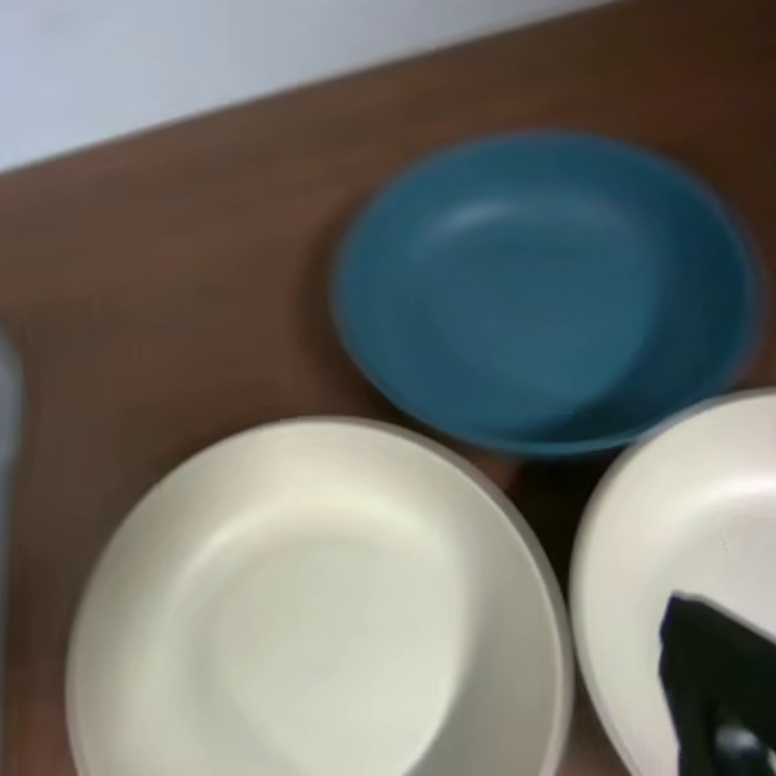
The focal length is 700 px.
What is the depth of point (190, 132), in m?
0.538
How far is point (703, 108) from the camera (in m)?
0.456
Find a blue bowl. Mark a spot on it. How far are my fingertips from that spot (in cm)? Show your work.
Where the fingertips would meet: pixel (289, 642), depth ≈ 9.5 cm
Blue bowl: pixel (548, 292), depth ≈ 40.3 cm
Ahead = object depth - fingertip depth = 40.3 - 9.5 = 30.8 cm
Right of the fingertips ≈ 14.9 cm
Down from the fingertips ≈ -8.9 cm
Total distance = √(ahead² + right² + down²) = √(30.8² + 14.9² + (-8.9)²) = 35.4 cm
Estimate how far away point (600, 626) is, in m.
0.288
